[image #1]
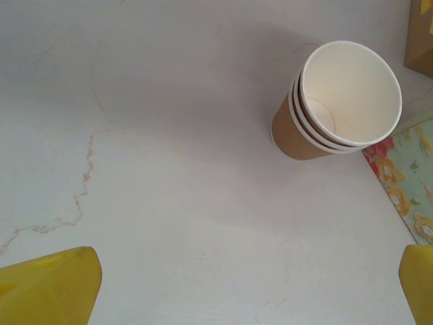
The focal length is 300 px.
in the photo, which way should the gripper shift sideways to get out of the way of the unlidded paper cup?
left
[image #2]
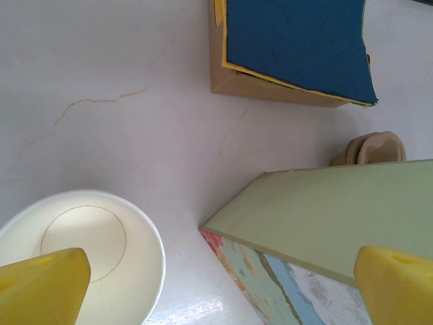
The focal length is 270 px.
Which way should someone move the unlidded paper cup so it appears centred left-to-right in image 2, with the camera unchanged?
right
